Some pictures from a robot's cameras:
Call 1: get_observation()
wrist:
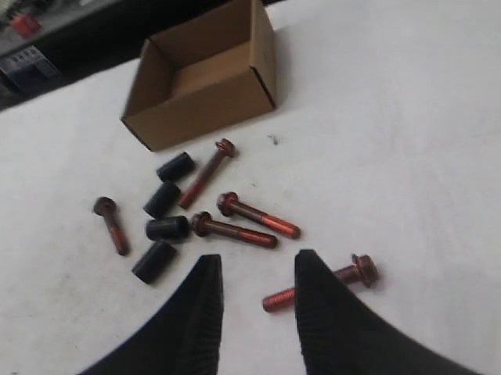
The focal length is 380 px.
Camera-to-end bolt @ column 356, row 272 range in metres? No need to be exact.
0.23 meters

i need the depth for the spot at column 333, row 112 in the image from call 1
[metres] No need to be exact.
0.33 meters

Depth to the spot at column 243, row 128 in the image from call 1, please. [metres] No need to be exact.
0.37 meters

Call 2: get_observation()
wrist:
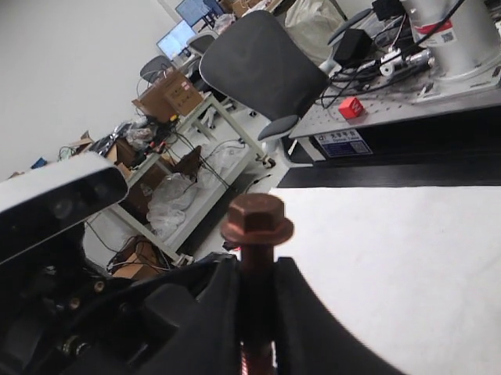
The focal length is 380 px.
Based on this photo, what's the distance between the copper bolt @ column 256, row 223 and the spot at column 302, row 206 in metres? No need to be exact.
0.64 meters

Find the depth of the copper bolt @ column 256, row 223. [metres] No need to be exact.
0.10 meters

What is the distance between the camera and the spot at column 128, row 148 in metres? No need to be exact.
2.77 meters

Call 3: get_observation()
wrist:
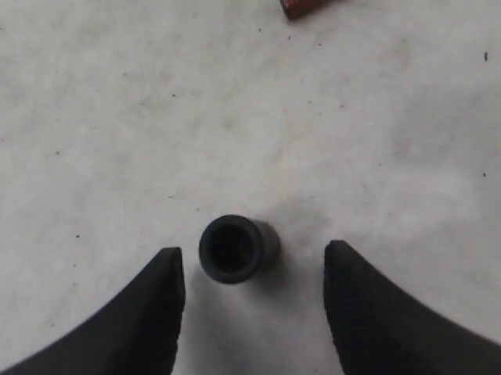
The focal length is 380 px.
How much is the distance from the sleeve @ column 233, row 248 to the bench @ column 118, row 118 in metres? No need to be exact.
0.07 meters

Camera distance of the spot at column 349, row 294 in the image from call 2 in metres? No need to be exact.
0.51 meters

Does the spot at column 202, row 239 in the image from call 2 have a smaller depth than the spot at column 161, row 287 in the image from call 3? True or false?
False

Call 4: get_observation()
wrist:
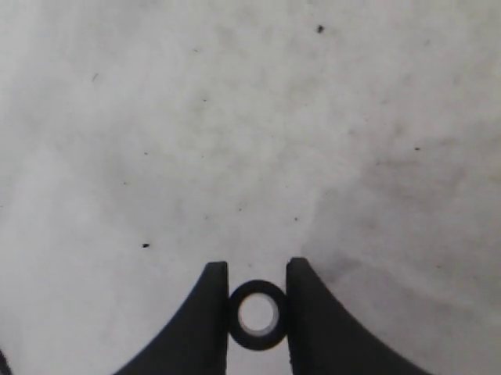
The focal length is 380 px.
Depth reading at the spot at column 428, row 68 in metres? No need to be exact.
0.12 meters

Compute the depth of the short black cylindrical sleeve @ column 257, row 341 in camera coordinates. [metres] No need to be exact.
0.10 meters

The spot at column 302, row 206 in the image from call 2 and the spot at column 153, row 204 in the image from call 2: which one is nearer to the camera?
The spot at column 302, row 206 in the image from call 2

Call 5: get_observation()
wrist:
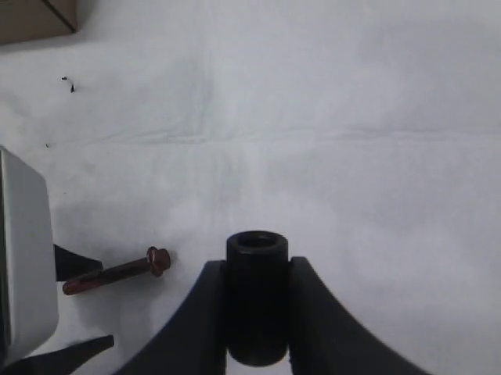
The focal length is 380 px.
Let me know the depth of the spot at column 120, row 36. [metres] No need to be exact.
0.29 meters

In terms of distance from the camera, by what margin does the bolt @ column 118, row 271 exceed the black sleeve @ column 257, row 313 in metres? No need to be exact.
0.16 meters

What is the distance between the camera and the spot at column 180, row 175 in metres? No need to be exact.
0.28 meters

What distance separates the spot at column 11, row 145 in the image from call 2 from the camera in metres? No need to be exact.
4.09 meters

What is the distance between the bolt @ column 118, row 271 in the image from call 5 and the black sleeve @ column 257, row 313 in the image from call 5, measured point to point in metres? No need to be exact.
0.19 meters

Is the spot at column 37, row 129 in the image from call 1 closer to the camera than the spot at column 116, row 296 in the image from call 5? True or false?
False

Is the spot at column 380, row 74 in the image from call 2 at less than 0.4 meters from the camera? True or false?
False

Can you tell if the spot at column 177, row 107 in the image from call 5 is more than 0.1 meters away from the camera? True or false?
True

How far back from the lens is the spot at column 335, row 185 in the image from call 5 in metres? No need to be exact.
0.27 meters

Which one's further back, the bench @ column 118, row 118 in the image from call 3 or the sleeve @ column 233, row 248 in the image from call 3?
The bench

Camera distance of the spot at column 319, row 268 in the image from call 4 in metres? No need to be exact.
0.15 meters

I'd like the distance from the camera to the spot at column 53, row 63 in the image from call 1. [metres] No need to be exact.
0.76 meters

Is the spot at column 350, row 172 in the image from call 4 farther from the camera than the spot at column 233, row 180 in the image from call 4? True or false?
False

